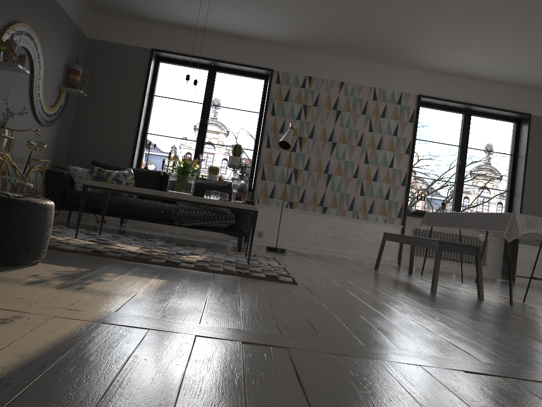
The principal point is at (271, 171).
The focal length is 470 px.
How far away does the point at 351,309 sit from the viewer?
8.41 ft

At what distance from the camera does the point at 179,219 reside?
16.6 feet

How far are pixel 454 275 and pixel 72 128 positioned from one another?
5.92 m

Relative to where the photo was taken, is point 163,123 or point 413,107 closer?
point 413,107

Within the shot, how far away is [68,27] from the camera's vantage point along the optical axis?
615 centimetres

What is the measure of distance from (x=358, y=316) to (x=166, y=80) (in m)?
37.6

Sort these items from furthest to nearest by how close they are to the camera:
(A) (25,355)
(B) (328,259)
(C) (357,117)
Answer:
(C) (357,117)
(B) (328,259)
(A) (25,355)

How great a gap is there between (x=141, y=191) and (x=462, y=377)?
115 inches

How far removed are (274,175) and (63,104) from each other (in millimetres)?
3069

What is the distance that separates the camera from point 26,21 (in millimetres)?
5029

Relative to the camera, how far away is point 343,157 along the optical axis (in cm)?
705

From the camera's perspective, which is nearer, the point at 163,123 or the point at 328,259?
the point at 328,259

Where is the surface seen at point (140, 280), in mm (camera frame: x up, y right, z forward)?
(-577, -691, 2479)

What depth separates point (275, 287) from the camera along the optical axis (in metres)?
2.96

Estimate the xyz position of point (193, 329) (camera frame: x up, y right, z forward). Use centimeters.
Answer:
(-56, -27, 166)

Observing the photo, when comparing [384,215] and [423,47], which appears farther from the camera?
[384,215]

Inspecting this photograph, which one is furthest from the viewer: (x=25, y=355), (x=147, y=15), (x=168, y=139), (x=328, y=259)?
(x=168, y=139)

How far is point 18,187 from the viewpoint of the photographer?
13.8 ft

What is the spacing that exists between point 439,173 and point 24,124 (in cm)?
3783

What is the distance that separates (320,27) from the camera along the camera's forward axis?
621 cm

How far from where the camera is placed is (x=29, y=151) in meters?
5.58

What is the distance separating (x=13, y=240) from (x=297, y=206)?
4940 mm

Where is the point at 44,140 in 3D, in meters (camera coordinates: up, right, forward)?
(0.40, -2.88, 5.95)
